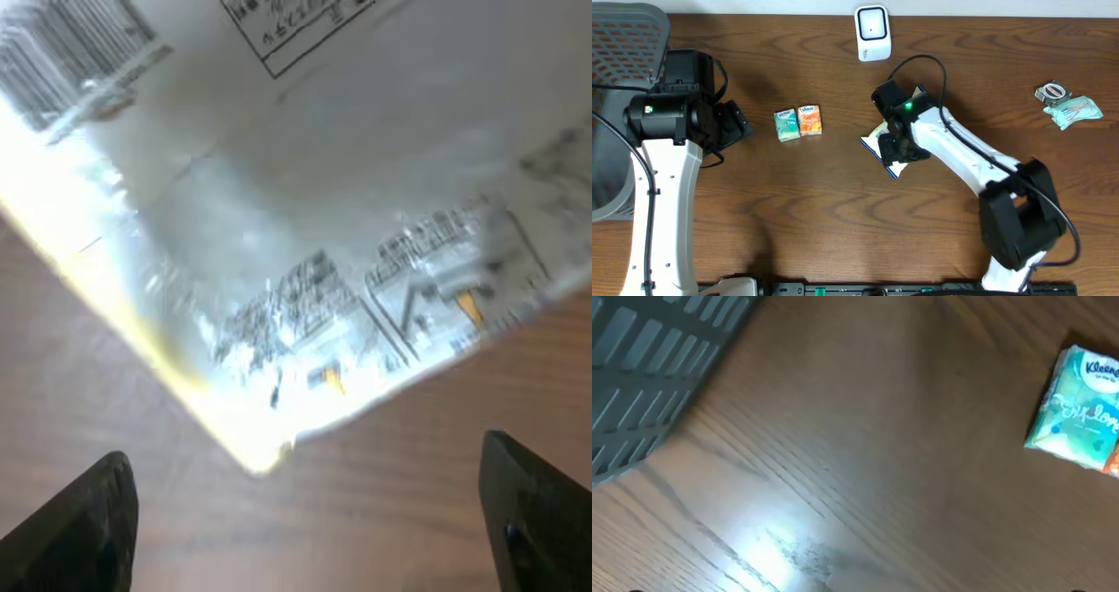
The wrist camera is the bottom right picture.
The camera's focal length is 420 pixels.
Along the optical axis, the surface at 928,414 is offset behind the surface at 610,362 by 0.136 m.
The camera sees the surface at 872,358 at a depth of 0.322 m.
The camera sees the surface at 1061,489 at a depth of 0.318 m.
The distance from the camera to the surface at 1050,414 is 0.291 m.
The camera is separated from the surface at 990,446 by 0.320 m.
